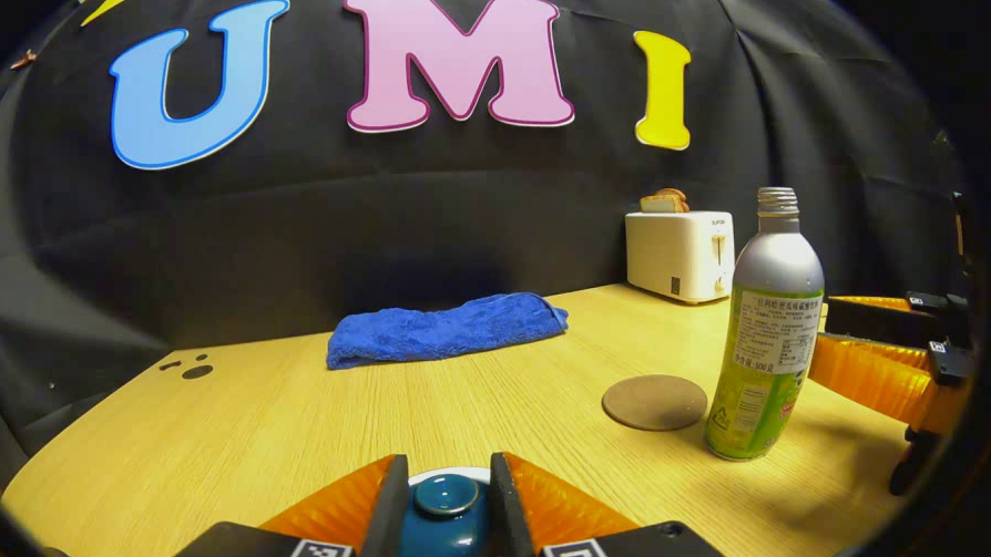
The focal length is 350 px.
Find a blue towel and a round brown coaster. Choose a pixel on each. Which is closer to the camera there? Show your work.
Blue towel: pixel (394, 334), depth ≈ 48.5 cm
Round brown coaster: pixel (651, 401), depth ≈ 25.2 cm
Depths: 25.2 < 48.5
Closer: round brown coaster
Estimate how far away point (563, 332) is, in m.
0.47
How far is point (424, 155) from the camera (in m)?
0.48
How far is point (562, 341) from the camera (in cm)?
43.6
